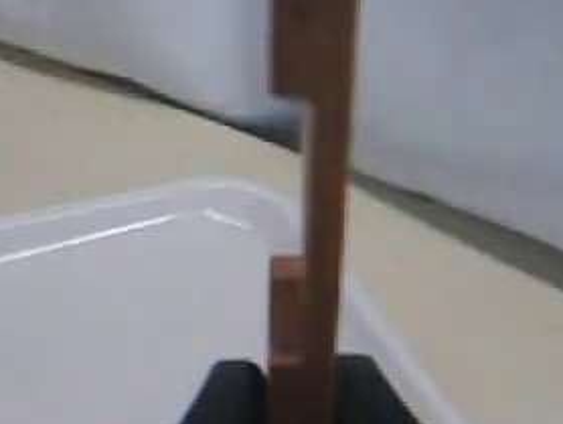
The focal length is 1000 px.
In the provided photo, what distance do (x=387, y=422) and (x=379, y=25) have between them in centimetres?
30.0

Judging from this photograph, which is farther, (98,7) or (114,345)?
(98,7)

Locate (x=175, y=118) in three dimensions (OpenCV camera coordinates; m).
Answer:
(-0.048, -0.042, 0.445)

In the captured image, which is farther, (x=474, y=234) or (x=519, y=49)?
(x=474, y=234)

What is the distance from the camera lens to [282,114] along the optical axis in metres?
0.439

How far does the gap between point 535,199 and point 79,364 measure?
0.182 metres

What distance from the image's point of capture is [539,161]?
37.5cm

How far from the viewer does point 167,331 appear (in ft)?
1.108

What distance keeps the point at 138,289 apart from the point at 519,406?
136 millimetres

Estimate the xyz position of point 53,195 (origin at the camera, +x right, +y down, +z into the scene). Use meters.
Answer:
(-0.089, -0.006, 0.389)

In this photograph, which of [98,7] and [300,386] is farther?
[98,7]

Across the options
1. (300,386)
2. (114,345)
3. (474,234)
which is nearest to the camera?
(300,386)

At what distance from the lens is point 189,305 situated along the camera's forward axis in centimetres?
34.9

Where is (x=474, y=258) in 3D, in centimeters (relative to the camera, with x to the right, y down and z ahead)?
(7.7, 1.8, 39.8)

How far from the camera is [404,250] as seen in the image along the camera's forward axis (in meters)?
0.396

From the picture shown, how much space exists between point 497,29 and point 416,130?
0.056m

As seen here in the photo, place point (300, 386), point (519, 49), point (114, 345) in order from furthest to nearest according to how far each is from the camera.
point (519, 49), point (114, 345), point (300, 386)

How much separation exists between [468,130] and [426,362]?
3.65 inches

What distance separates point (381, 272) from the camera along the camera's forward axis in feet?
1.258

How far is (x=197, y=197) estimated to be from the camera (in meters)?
0.393

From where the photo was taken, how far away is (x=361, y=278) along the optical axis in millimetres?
380

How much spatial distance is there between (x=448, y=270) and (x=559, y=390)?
0.065 metres

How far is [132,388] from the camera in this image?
0.316 m
